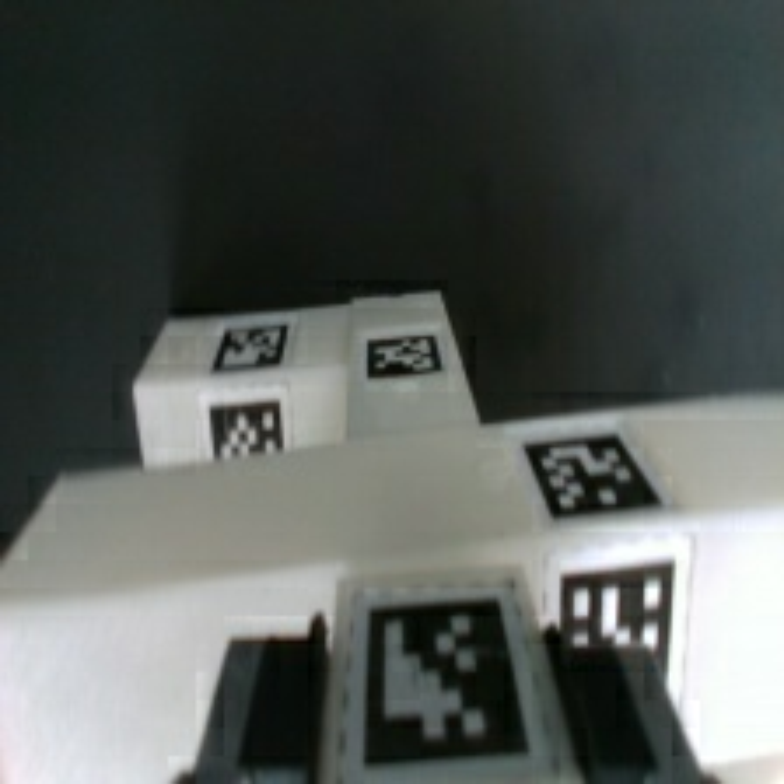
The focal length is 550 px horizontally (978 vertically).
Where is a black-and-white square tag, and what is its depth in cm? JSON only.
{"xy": [589, 474], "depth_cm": 10.9}
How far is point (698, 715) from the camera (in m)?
0.10
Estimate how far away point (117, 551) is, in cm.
10.0
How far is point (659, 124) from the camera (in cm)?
18.2
